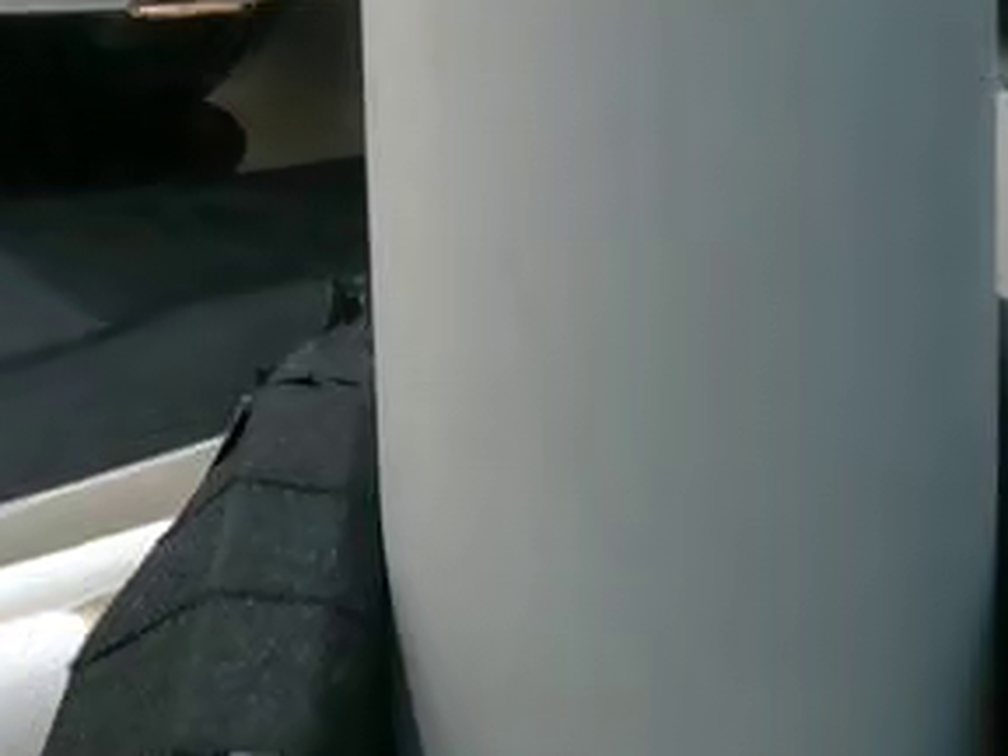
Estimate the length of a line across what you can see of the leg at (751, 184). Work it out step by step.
Actual size ≈ 3.0 cm
Endpoints: (368, 188), (991, 182)
Apparent size = √((991 - 368)² + (188 - 182)²) = 623 px
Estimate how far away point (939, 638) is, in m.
0.066
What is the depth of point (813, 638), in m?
0.063
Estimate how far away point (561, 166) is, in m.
0.063
